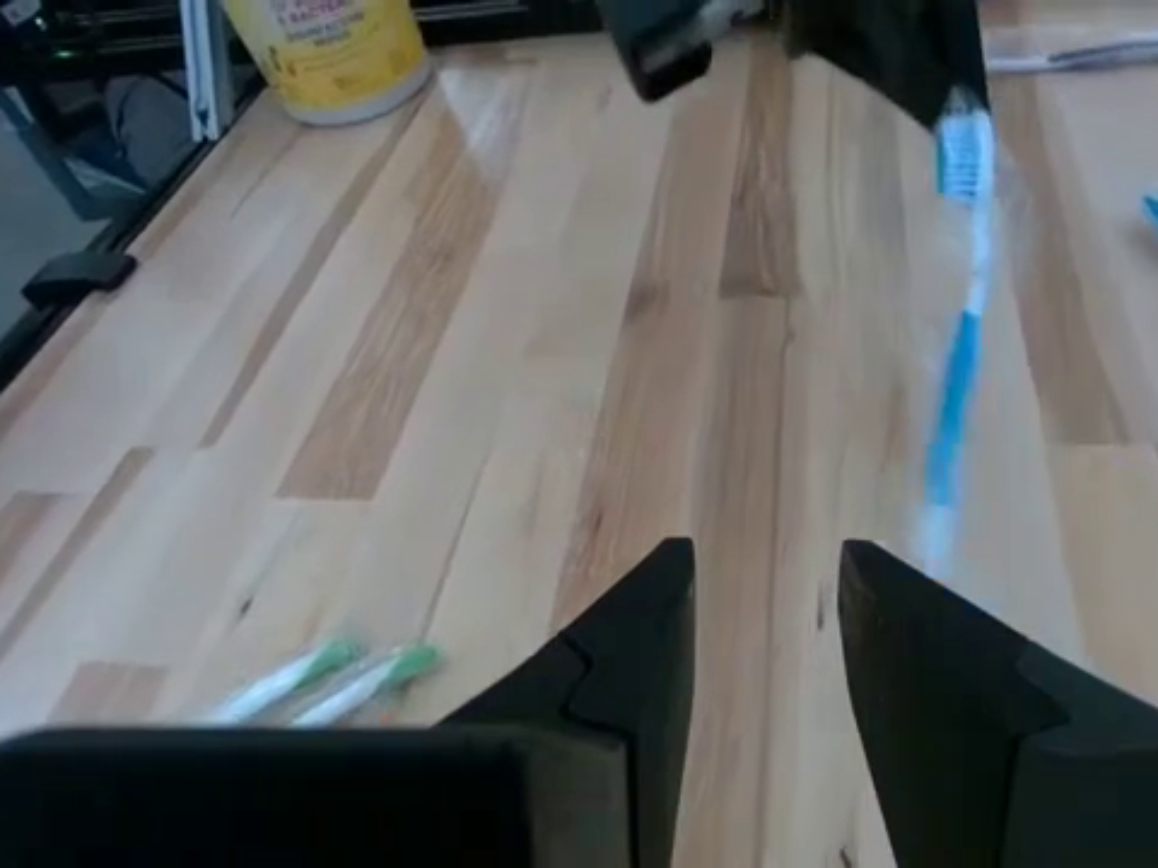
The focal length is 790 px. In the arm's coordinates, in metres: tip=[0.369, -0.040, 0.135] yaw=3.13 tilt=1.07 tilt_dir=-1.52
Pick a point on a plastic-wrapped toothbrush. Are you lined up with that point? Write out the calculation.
Plastic-wrapped toothbrush: at (336, 652)
Where the gripper would land if lowered vertically: (795, 839)
Gap right in the image ≈ -0.154 m
Gap up in the image ≈ 0.063 m
Image right, in the arm's axes = (cos(yaw), sin(yaw)) = (cos(3.13), sin(3.13)) = (-1.000, 0.012)
Image up, in the arm's axes = (-sin(yaw), cos(yaw)) = (-0.012, -1.000)
Move = gap right × image right + gap up × image up = -0.154 × (-1.000, 0.012) + 0.063 × (-0.012, -1.000) = (0.153, -0.065) m
Goal = tip + move = (0.369, -0.040) + (0.153, -0.065) = (0.522, -0.105) m
Length of the move = √(0.153² + (-0.065)²) = 0.166 m
Lined up (within 0.02 m)? 0.166 ≥ 0.02, so no
